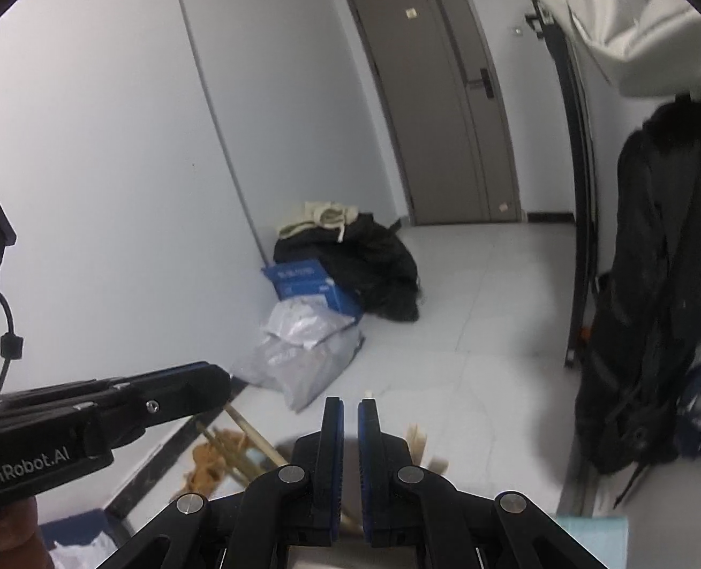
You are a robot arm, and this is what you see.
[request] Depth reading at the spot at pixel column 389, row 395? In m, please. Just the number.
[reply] 0.99
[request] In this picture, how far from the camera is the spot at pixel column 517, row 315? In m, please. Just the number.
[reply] 1.17
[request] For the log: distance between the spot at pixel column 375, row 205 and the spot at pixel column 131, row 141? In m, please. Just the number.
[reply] 1.63
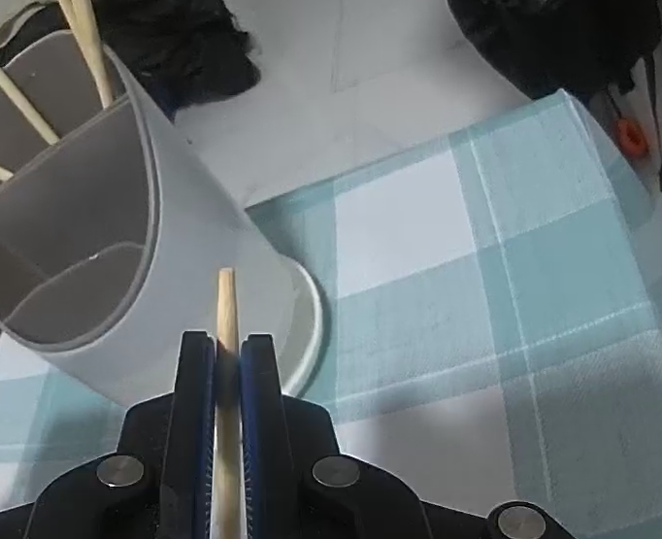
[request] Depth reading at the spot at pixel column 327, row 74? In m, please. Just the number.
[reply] 1.26
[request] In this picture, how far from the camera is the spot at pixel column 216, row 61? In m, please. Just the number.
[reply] 1.31
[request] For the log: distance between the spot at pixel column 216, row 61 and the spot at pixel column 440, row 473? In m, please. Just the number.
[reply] 1.26
